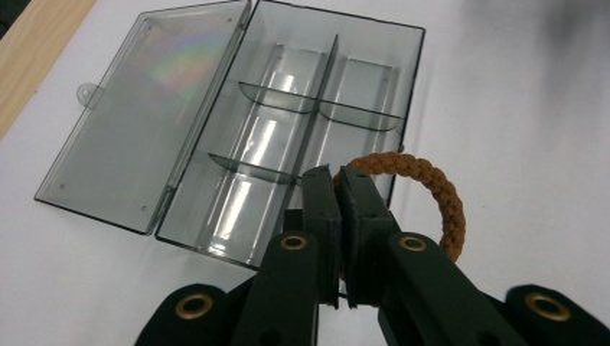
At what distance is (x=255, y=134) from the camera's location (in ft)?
0.80

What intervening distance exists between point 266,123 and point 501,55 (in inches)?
7.88

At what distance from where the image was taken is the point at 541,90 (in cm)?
24.3

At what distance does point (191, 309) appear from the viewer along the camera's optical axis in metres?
0.06

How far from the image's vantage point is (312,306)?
0.05 metres

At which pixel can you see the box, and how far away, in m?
[310, 136], 0.238 m

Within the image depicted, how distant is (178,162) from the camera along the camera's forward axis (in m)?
0.19

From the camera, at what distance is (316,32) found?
9.66 inches

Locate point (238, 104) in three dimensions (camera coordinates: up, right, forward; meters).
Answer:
(0.053, -0.052, 0.244)

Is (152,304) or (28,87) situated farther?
(28,87)

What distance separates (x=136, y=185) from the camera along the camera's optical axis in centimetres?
23.7

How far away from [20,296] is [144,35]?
0.23 m

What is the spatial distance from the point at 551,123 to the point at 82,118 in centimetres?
37.2

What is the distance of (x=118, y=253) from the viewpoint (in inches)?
8.70

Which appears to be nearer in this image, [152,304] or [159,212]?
[159,212]

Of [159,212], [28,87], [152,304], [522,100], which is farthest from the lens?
[28,87]

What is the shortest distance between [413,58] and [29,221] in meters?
0.31

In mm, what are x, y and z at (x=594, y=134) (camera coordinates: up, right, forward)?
(28, 214, 228)

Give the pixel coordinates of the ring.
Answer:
[433,189]
